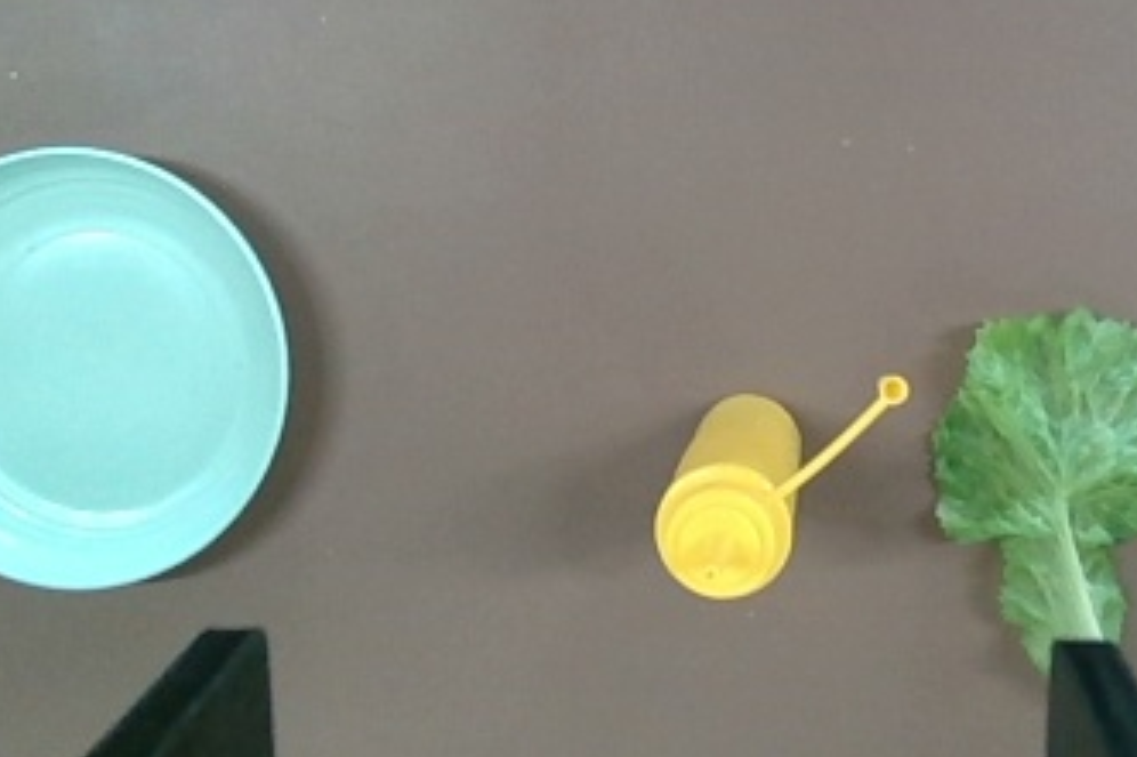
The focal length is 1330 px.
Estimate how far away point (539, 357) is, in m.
0.603
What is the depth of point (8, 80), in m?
0.610
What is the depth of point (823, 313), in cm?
59.6
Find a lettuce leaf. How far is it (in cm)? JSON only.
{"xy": [1066, 440], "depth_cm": 57.4}
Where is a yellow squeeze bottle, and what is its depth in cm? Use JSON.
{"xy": [724, 525], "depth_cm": 44.8}
